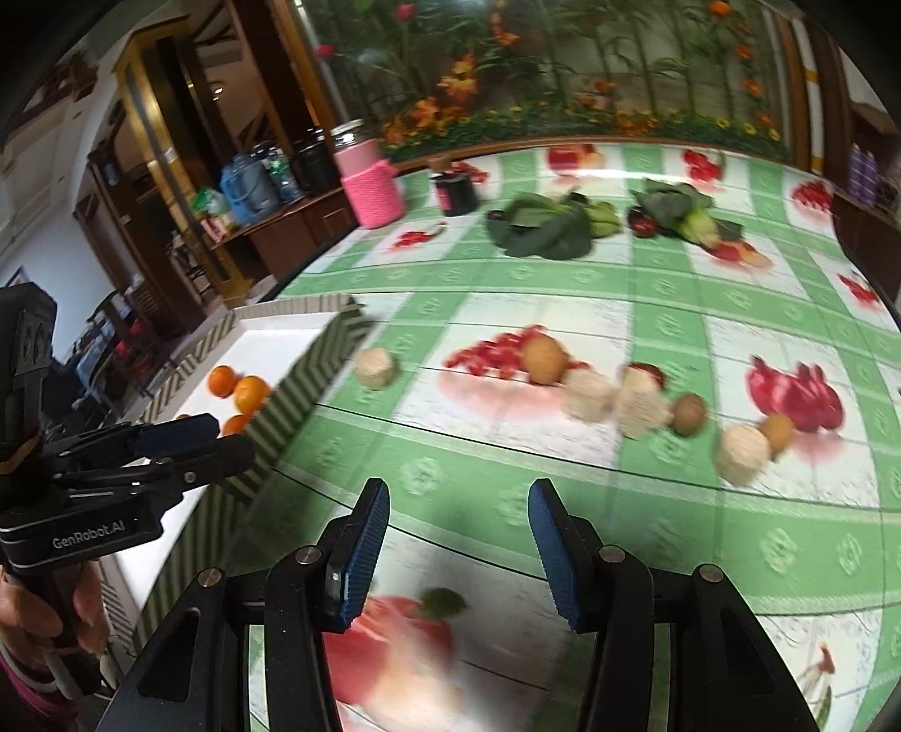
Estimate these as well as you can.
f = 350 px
Operator: In the wrist camera's frame, what's the left/right, up/down and forward/back translation from the tray @ column 293, row 375 to the brown round fruit @ column 542, row 359?
Robot: 16.0 centimeters to the right, 0.5 centimeters up, 3.5 centimeters back.
Operator: To end up at the brown round fruit @ column 542, row 359, should the oranges be nudged left or right?
Robot: Right.
Operator: Given a 1.1 centimeters finger opening, is the brown round fruit @ column 542, row 359 narrow enough?
Robot: No.
